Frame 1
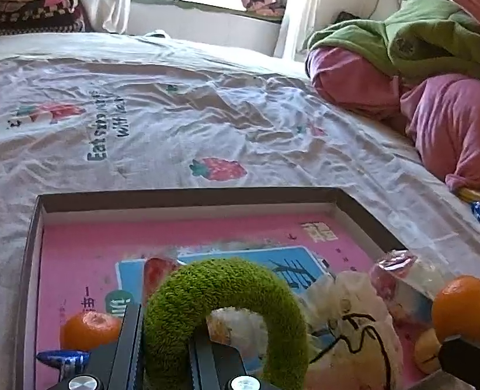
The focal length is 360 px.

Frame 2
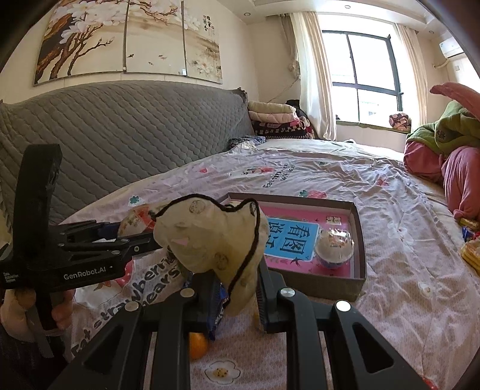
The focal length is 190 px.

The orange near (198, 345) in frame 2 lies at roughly 14 cm from the camera.
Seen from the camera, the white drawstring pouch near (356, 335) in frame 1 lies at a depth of 18 cm.
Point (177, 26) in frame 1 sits 261 cm from the camera.
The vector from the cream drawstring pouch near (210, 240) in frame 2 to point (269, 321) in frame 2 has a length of 5 cm.
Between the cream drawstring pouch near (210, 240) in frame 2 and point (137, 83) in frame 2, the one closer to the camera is the cream drawstring pouch near (210, 240) in frame 2.
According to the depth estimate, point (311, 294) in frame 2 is 19 cm from the camera.
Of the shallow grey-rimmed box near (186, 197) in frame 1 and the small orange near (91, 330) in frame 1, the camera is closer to the small orange.
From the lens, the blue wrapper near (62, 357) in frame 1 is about 13 cm away.
